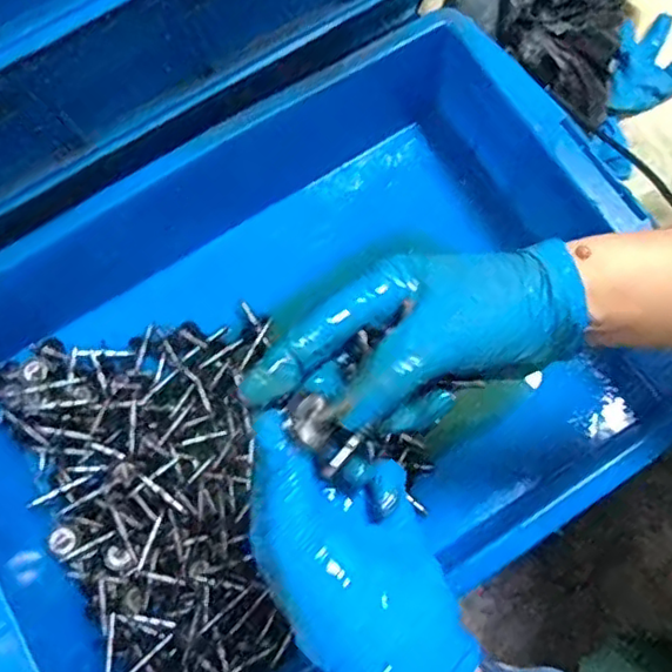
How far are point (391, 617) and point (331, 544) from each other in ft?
0.12

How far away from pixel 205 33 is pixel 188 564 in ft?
1.28

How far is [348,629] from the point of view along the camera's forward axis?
273mm

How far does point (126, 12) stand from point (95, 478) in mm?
345

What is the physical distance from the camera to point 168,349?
58.9 cm

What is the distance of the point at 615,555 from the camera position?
0.74m

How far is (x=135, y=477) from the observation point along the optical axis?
550 mm

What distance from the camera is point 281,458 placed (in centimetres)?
29.0

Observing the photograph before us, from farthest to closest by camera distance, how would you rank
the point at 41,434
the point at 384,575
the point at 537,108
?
the point at 41,434 > the point at 537,108 > the point at 384,575

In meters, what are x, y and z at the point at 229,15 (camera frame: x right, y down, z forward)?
(-0.078, -0.237, 0.531)

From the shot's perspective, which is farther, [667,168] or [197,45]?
[667,168]

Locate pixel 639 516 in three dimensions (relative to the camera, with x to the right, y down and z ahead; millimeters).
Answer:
(326, 194, 744)

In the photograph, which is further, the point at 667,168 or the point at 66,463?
the point at 667,168

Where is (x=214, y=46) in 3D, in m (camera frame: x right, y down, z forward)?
(-0.091, -0.219, 0.544)

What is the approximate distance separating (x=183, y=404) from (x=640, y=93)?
526 mm

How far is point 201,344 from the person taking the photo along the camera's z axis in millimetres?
588

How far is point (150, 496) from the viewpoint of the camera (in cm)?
54.7

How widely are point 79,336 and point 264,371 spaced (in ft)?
1.25

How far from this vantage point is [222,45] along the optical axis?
0.55m

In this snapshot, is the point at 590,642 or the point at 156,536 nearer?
the point at 156,536

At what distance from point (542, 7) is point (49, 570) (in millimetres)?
608

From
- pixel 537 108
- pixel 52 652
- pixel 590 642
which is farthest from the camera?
pixel 590 642

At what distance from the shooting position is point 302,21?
0.55 metres
